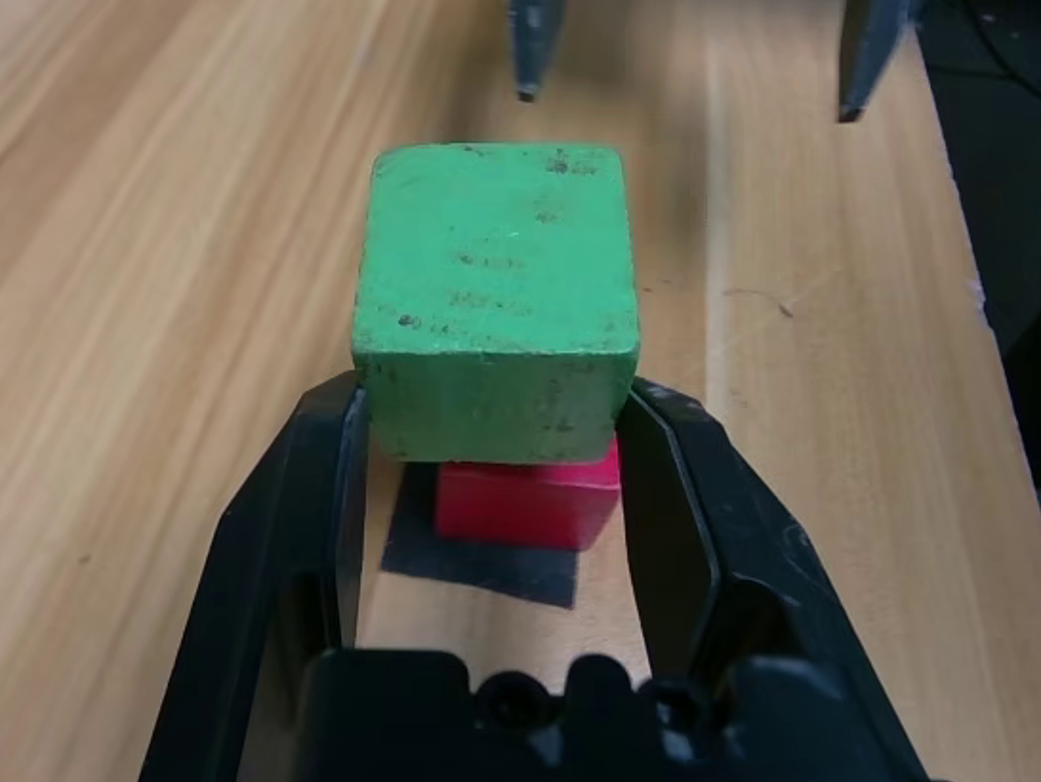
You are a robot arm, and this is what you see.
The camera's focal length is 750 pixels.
**Towing the red block @ (x=504, y=504) and the green block @ (x=494, y=315) away from the lens together, is the green block @ (x=494, y=315) the trailing one?**
yes

**Would the lens need a longer focus distance for the red block @ (x=504, y=504) than for the green block @ (x=494, y=315)?**
yes

